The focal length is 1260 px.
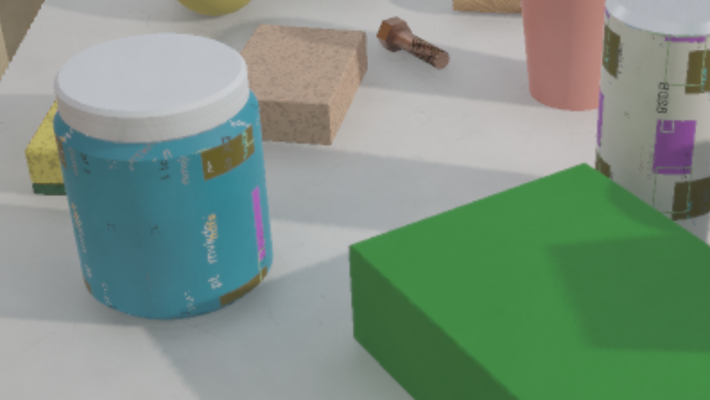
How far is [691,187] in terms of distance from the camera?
577 millimetres

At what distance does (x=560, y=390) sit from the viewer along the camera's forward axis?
443 mm

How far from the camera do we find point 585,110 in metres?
0.733

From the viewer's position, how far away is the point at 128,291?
0.565m

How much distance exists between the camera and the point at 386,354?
0.530 metres

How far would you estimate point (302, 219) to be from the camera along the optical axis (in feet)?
2.111
